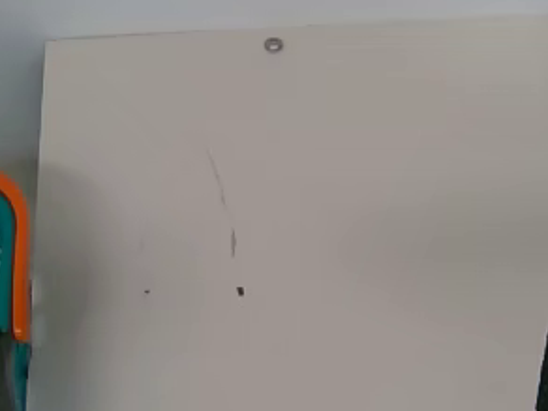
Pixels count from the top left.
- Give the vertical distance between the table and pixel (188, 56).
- about 0.0 cm
